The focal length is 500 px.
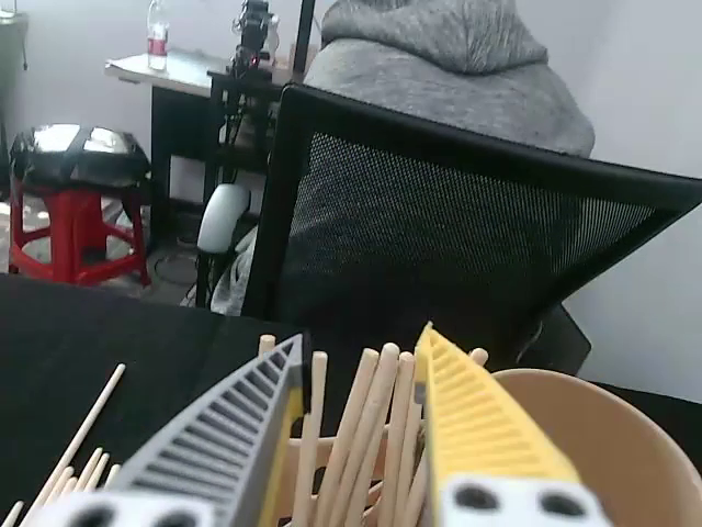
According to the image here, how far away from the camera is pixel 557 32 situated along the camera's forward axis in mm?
1598

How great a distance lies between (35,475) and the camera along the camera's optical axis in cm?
30.4

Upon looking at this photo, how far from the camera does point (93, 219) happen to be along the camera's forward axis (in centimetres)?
167.0

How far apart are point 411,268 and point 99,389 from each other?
1.182 feet

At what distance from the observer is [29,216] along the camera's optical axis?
1.73m

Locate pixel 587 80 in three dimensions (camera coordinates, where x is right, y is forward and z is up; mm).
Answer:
(706, 1423, 505)

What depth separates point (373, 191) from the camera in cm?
51.7

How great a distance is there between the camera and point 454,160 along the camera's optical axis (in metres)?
0.44

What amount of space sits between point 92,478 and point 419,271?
0.40m

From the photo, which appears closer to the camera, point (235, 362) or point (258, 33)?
point (235, 362)

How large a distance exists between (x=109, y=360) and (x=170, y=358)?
0.151ft

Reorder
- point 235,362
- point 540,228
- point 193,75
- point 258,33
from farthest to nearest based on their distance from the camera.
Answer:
point 193,75, point 258,33, point 540,228, point 235,362

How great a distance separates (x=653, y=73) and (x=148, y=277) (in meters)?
1.55

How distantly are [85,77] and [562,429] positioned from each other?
7.065 ft

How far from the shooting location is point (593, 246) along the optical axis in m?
0.59

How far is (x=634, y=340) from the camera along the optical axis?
1098mm

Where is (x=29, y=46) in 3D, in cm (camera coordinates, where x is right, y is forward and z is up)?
(-115.4, 184.8, 78.5)

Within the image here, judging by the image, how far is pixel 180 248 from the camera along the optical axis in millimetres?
1927

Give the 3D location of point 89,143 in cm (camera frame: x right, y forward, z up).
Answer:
(-69.5, 139.0, 31.9)

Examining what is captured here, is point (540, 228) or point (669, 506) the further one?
point (540, 228)

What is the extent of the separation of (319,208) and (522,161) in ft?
0.69

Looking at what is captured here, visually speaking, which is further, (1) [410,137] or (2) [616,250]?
(2) [616,250]

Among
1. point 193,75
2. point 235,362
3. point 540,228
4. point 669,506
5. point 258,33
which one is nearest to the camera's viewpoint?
point 669,506
